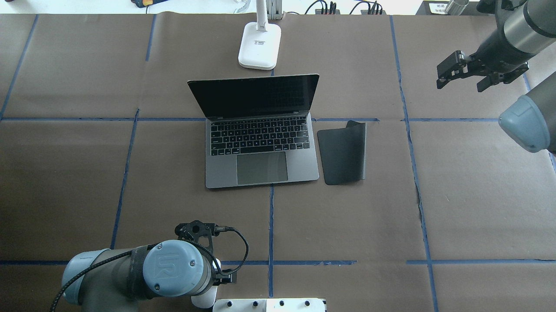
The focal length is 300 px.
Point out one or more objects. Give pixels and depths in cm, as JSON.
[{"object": "grey laptop", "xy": [270, 120], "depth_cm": 88.8}, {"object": "small metal cup", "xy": [456, 7], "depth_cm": 107.1}]
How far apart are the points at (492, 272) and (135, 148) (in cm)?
99.0
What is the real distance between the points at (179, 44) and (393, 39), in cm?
70.4
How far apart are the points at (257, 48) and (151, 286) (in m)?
0.77
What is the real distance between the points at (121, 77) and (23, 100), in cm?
28.6
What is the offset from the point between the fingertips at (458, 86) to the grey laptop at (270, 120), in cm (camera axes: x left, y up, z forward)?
41.5, -4.7, 22.9
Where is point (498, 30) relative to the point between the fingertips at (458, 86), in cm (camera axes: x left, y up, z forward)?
2.2, 6.0, -15.0
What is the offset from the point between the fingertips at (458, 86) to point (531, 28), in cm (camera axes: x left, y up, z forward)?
1.6, 3.9, -21.0
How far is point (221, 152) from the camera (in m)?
0.85
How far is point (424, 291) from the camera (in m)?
0.74
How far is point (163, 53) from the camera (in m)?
0.98
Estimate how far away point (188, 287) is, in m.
0.44
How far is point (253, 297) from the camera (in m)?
0.72
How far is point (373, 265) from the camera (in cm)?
75.8
